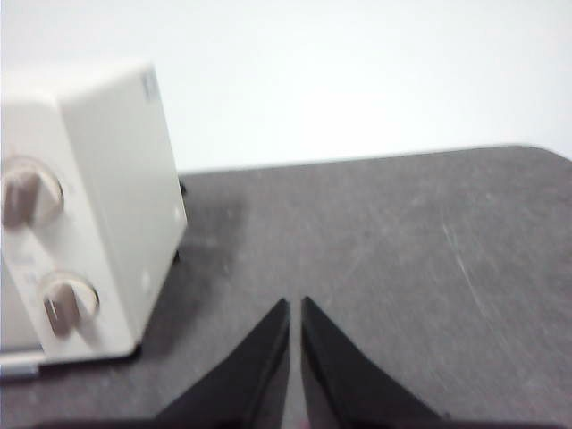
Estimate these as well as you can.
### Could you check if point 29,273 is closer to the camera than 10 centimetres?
Nope

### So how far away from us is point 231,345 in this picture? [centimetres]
Estimated at 32.6 centimetres.

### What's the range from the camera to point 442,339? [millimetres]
Close to 314 millimetres.

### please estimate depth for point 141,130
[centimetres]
It's 34.1 centimetres away.

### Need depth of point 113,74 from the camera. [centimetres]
30.5 centimetres, roughly.

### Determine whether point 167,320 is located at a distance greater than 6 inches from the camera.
Yep

